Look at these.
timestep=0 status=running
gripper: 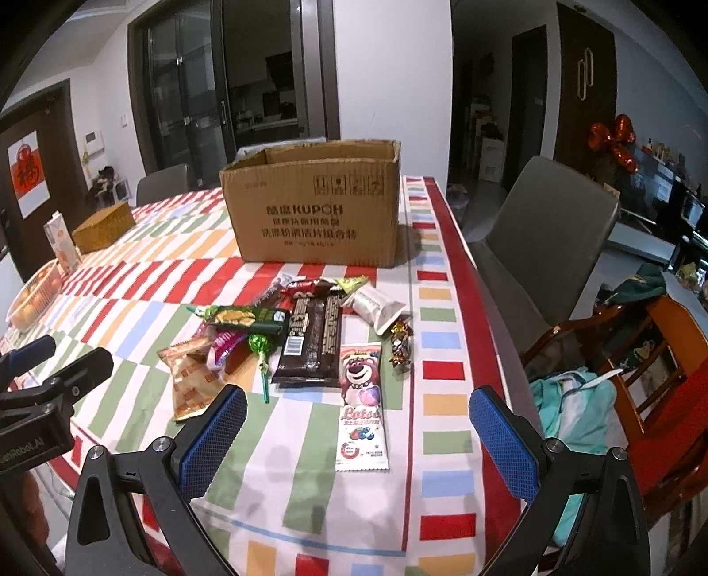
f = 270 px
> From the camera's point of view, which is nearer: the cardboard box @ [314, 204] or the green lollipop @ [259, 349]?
green lollipop
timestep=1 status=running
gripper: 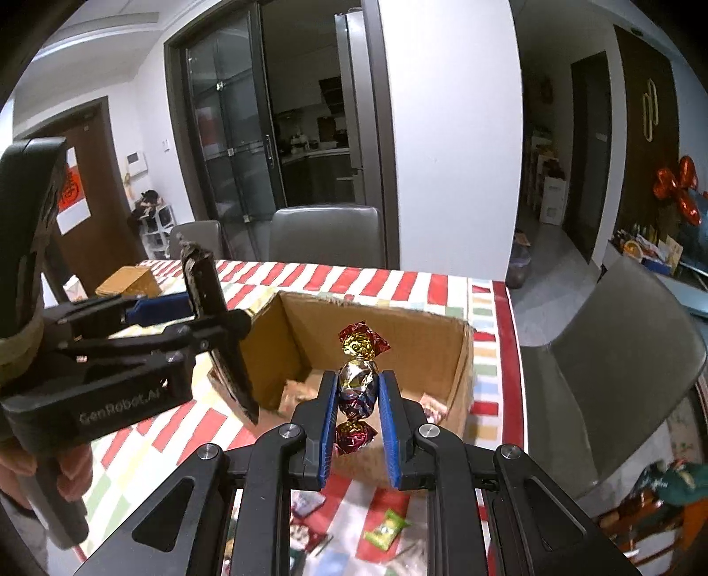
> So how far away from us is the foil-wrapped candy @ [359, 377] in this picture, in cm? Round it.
12
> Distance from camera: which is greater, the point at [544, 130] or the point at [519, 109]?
point at [544, 130]
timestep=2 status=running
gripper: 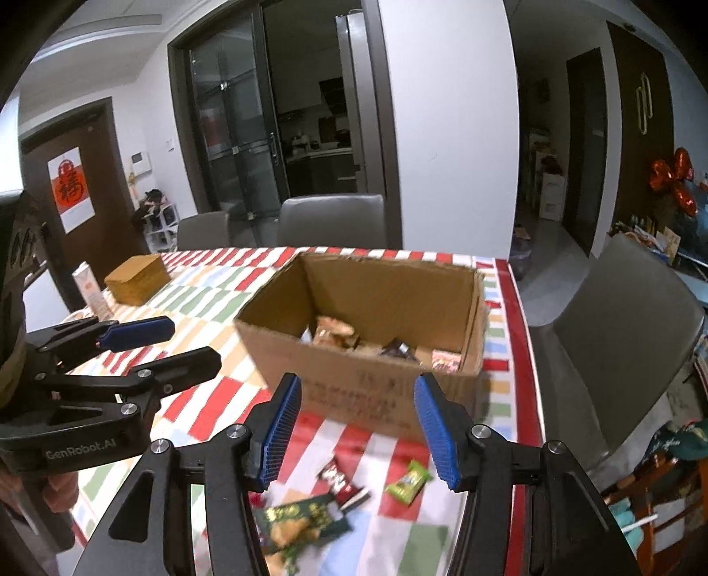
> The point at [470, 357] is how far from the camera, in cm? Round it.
24
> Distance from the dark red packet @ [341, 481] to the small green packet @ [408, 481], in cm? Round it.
7
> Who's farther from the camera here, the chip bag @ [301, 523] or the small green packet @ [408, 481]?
small green packet
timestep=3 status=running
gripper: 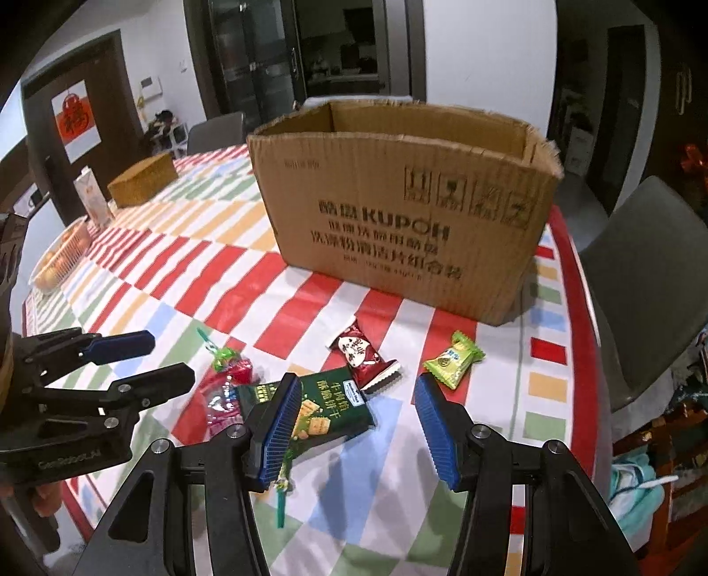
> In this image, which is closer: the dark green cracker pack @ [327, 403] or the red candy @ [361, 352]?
dark green cracker pack
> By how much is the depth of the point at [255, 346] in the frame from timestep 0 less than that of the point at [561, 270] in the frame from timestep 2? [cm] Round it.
153
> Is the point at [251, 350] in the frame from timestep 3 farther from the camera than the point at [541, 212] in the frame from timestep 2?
No.
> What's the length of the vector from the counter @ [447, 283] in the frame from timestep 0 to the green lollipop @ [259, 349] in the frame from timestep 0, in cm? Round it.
24
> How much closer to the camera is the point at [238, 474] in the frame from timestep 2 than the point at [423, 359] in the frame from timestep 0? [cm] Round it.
20
